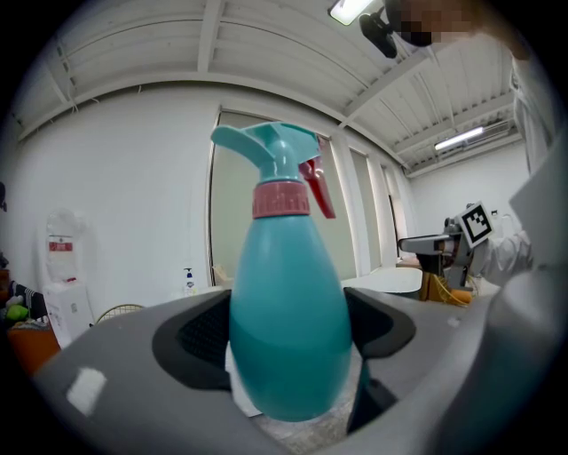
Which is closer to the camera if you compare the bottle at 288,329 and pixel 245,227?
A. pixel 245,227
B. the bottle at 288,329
B. the bottle at 288,329
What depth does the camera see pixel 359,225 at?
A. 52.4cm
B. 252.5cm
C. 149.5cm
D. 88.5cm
C. 149.5cm
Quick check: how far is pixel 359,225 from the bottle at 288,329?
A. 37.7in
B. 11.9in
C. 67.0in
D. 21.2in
C. 67.0in
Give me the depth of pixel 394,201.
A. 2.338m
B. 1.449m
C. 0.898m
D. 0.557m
A. 2.338m
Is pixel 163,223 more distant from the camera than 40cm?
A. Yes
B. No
A. Yes
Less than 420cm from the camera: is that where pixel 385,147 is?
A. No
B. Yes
B. Yes
